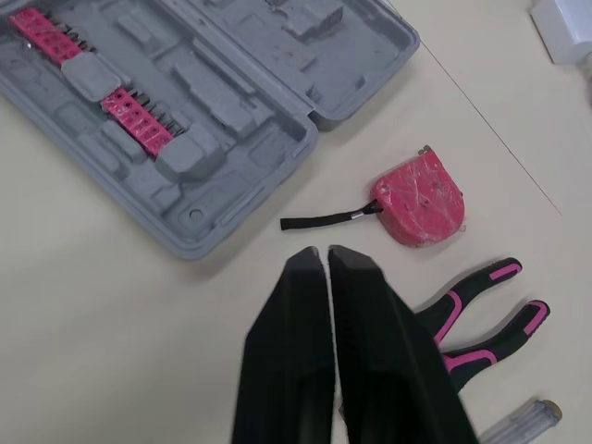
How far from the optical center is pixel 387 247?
0.789 ft

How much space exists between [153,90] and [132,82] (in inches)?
0.52

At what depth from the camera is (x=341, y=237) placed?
0.770 ft

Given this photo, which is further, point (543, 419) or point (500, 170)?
point (500, 170)

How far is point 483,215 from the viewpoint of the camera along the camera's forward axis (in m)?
0.265

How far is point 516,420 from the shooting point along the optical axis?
21.6cm

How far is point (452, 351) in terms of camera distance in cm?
21.7

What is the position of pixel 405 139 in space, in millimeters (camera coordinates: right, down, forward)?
(82, -64, 269)

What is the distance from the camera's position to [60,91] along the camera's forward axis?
21.1cm

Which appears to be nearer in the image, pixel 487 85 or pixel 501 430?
pixel 501 430

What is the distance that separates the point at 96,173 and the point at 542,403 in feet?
0.981

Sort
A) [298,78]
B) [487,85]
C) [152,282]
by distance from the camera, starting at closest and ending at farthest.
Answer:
[152,282] < [298,78] < [487,85]

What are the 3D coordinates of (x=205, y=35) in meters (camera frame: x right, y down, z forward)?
(-0.057, -0.121, 0.228)

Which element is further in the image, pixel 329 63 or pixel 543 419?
pixel 329 63

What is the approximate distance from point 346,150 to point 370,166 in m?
0.021

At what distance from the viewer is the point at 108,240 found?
203 millimetres

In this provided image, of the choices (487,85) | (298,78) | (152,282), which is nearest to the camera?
(152,282)

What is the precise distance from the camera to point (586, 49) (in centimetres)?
32.7

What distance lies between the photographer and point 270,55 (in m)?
0.252

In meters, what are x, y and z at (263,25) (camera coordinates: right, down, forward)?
(-0.023, -0.146, 0.262)

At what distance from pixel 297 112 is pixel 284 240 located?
0.266 feet

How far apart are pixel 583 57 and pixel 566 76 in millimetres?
28

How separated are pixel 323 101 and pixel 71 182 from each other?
0.169 meters
